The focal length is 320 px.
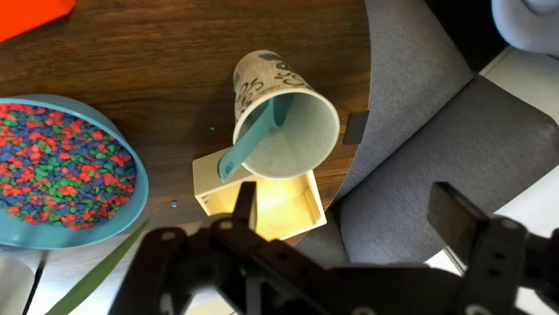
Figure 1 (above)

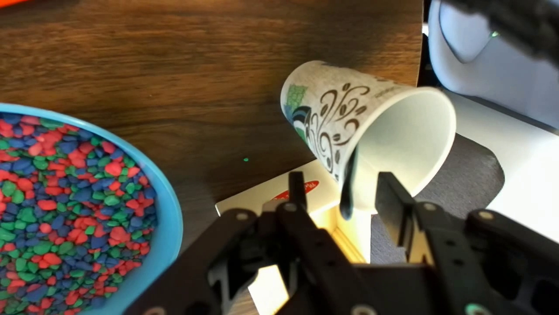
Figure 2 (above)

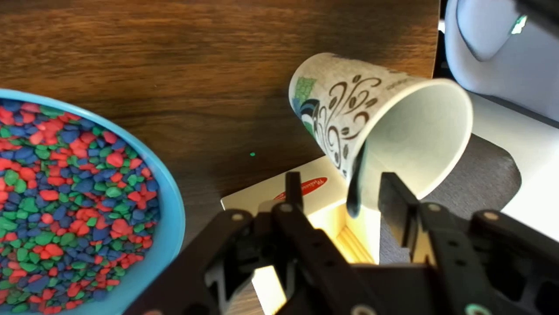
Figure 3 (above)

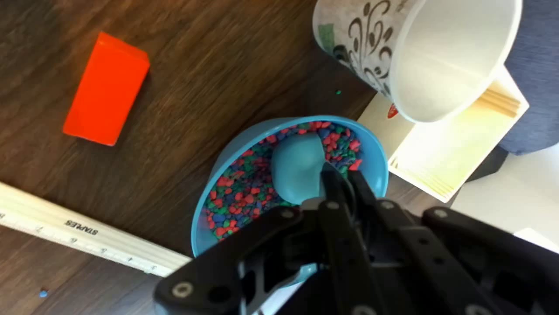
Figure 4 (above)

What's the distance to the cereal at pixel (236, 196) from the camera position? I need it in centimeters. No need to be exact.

28cm

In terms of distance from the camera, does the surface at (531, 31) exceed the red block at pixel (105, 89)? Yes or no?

yes

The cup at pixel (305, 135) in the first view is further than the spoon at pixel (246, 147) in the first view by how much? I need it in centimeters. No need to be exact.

4cm

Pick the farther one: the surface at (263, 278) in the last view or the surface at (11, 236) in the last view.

the surface at (11, 236) in the last view

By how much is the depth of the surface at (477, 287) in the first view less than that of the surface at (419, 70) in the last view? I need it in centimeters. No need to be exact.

15cm

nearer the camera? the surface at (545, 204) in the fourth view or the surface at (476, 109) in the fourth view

the surface at (476, 109) in the fourth view

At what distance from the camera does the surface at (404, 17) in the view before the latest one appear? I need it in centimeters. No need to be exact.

27cm

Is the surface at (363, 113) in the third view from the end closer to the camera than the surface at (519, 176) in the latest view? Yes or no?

yes

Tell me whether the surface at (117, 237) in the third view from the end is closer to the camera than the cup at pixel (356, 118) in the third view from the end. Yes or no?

no

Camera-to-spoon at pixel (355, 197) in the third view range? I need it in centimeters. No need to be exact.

16cm

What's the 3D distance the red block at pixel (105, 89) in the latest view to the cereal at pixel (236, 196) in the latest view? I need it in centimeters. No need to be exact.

13cm

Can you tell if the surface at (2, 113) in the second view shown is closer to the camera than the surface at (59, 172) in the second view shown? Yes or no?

yes

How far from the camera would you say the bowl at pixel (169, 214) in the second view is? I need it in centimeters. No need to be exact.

21cm

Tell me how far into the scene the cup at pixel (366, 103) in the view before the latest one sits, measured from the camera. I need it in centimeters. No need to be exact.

17cm

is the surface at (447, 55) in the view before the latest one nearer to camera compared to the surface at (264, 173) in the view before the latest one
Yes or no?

no

